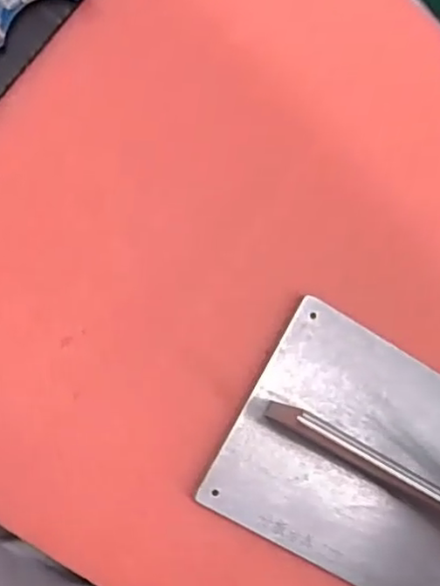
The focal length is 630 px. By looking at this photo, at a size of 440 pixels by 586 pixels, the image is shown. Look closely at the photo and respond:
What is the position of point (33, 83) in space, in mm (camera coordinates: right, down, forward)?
(-104, -111, 368)

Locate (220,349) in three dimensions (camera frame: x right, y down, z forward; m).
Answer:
(-0.001, 0.037, 0.390)

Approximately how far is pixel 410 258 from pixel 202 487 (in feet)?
0.636

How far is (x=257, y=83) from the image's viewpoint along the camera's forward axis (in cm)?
40.3

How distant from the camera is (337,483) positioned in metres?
0.384

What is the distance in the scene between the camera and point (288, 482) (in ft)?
1.237

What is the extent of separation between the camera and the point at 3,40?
1.182ft

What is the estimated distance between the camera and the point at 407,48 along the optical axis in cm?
42.6

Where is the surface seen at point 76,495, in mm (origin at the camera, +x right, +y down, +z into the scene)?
(-86, 121, 354)

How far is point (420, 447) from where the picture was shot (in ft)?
1.311

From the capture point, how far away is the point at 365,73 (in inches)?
16.42

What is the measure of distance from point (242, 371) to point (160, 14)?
0.675 feet

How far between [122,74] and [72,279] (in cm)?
11.6

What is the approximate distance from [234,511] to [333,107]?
246mm

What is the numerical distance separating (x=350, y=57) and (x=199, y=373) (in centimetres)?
20.3

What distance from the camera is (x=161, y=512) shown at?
36.3 cm

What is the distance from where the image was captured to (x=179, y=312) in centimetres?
38.5

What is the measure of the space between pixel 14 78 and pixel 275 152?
0.153 metres
